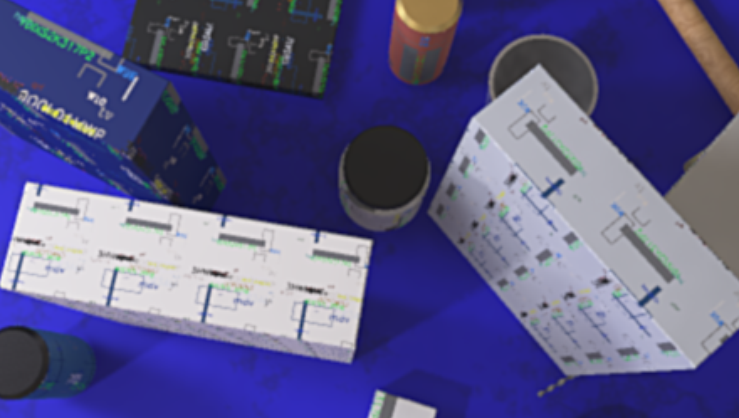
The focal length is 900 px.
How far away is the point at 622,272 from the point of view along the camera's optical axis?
1.674 feet

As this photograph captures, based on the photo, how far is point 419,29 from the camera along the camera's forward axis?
0.705 meters

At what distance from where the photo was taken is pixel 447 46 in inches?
29.83

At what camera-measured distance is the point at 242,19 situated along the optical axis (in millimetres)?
823

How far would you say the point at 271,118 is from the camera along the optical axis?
0.824 metres

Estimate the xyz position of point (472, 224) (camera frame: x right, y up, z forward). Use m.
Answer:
(0.079, -0.011, 0.699)

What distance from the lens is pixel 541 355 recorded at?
31.11 inches

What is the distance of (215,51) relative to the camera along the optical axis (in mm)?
816

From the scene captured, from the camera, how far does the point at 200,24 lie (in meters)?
0.821

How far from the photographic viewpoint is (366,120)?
0.826m
